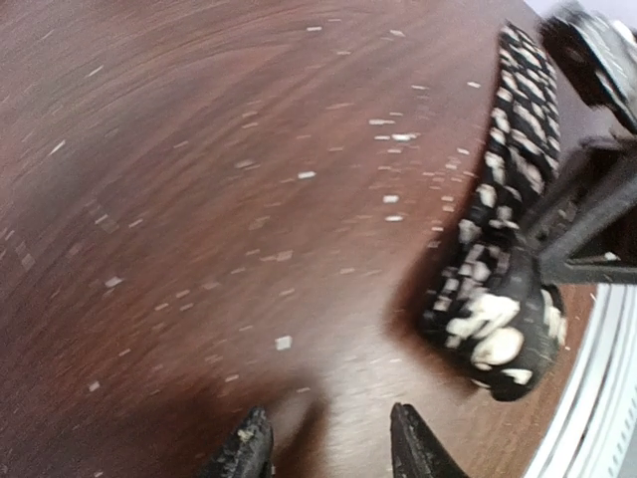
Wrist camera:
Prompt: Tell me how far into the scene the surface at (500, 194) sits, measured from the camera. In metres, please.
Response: Approximately 0.175 m.

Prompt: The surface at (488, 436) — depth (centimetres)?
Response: Approximately 13.8 cm.

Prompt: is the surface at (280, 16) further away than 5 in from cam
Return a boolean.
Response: True

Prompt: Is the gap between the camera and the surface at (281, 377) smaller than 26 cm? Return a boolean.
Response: True

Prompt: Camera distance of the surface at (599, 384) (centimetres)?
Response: Approximately 17.6 cm.

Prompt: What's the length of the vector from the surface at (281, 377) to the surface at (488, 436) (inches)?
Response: Approximately 4.4 in.

